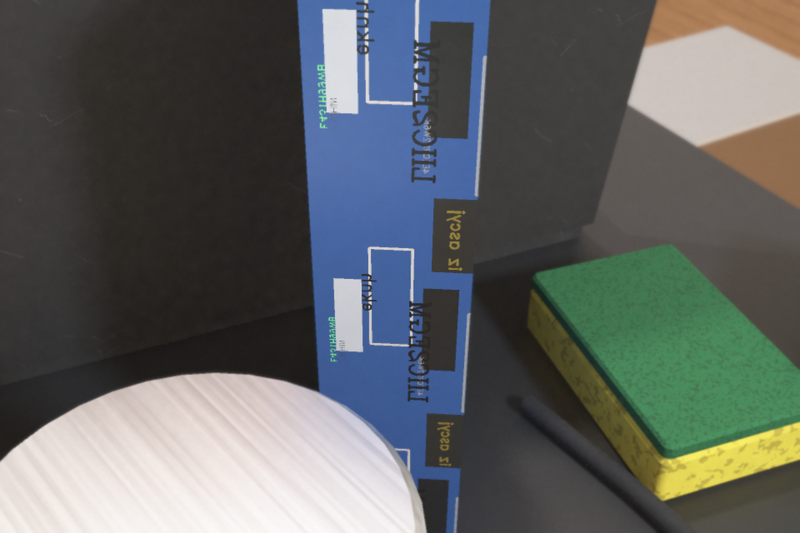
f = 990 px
**Question:** Would you say the point at (585, 140) or the laptop at (213, 161) is farther from the camera? Answer in a sentence.
**Answer:** The more distant is the point at (585, 140).

**Question:** What's the distance from my viewpoint to the sponge at (668, 369)? Tell me briefly.
**Answer:** Close to 31.9 cm.

**Question:** How much distance separates the camera from the point at (447, 181)? Tell me briefly.
**Answer:** Around 20.4 cm.

**Question:** In the actual world, the point at (298, 41) is how far from the sponge at (668, 369)? Answer in a sentence.
**Answer:** It comes to 15.6 cm.

**Question:** For this image, determine the depth of the point at (290, 25). Tell me briefly.
**Answer:** Looks like 29.1 cm.

**Question:** Please tell me the depth of the point at (586, 80) as seen from the camera. Tell me briefly.
**Answer:** Around 35.7 cm.

